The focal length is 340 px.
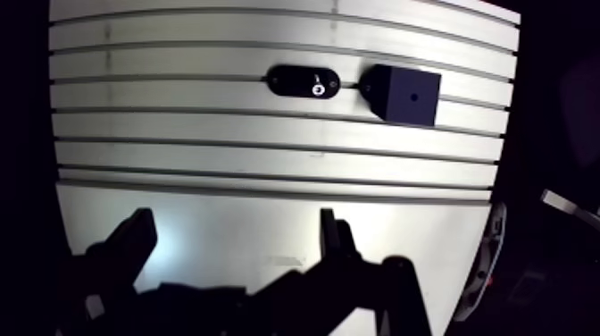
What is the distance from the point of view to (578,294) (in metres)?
2.06

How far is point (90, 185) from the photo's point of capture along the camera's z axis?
0.51 metres

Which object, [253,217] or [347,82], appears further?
[253,217]

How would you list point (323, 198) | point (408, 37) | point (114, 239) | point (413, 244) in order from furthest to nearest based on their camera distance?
point (413, 244), point (323, 198), point (408, 37), point (114, 239)

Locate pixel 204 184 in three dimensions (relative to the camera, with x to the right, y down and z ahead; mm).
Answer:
(-145, 11, 533)

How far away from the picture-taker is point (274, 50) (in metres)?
0.47

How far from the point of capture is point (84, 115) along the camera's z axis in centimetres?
48.0

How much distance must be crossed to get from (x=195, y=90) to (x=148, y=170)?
154mm

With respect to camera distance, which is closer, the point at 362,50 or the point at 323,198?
the point at 362,50

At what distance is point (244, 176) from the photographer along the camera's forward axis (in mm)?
535

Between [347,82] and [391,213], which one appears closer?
[347,82]

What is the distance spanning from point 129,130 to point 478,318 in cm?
239.1

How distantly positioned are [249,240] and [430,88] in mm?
366

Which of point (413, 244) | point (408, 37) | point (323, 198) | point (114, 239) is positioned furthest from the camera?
point (413, 244)

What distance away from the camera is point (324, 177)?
0.54 m

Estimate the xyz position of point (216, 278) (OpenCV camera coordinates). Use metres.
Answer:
(-0.142, 0.180, 0.581)

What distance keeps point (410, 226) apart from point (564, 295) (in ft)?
8.66

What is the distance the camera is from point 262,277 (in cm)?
58.4

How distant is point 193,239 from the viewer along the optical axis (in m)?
0.55

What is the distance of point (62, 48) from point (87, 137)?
0.522 feet

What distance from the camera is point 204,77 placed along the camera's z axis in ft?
1.57

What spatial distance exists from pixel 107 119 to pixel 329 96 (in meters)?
0.35

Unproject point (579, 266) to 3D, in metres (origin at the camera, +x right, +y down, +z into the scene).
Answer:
(2.228, 0.704, 1.943)
